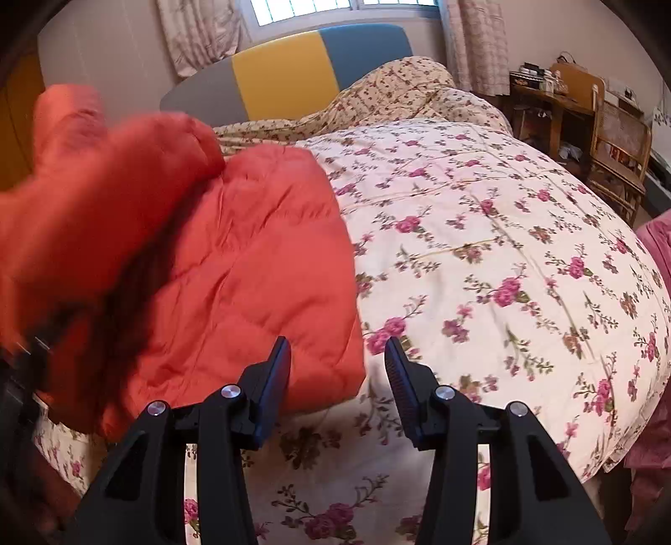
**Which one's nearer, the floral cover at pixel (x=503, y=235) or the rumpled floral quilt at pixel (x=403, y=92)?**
floral cover

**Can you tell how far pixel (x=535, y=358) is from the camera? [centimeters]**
12.8

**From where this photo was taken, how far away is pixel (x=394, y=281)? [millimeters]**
201

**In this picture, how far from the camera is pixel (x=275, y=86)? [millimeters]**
781

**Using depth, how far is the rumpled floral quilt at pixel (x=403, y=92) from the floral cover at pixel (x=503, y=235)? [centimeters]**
93.4

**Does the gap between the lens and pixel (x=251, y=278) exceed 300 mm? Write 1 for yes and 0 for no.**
0

